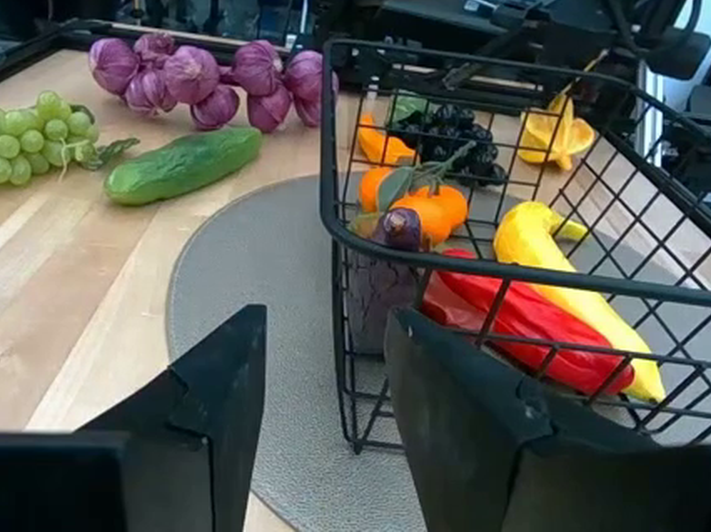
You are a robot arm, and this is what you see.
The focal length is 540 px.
Q1. how far do I still have to push forward to be even with the red pepper at (x=533, y=317)
I need it in centimetres. Format: JSON
A1. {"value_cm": 15.6}

Q2. To grab the red pepper at (x=533, y=317), do I steer left or right? Format: JSON
A2. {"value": "right"}

Q3. Fingertips to the cucumber at (x=172, y=170), what's the distance? I need it in centimetres. Format: JSON
A3. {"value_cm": 33.3}

